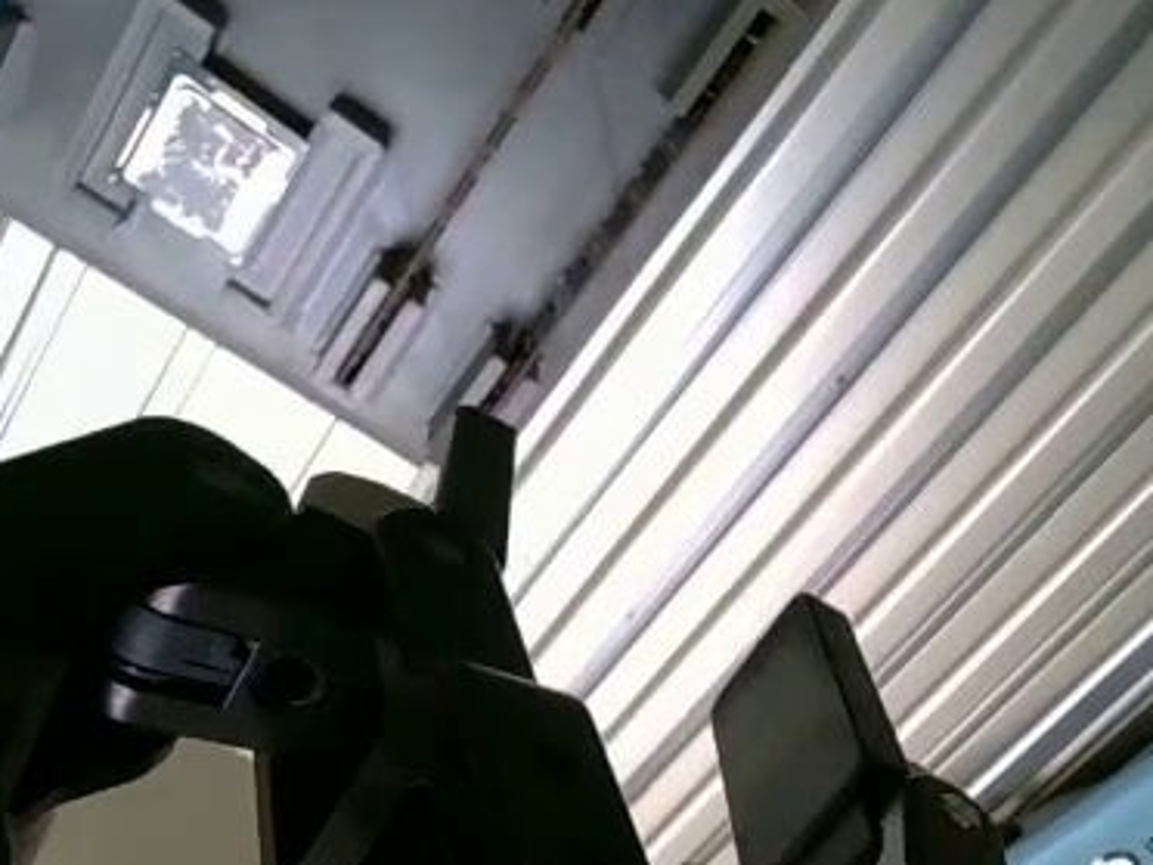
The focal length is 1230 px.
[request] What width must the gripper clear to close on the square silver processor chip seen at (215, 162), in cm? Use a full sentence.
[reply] The physical width of the square silver processor chip seen at (215, 162) comes out to 3.6 centimetres.
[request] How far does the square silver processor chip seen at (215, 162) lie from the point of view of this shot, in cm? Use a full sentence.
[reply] The depth of the square silver processor chip seen at (215, 162) is 30.3 centimetres.
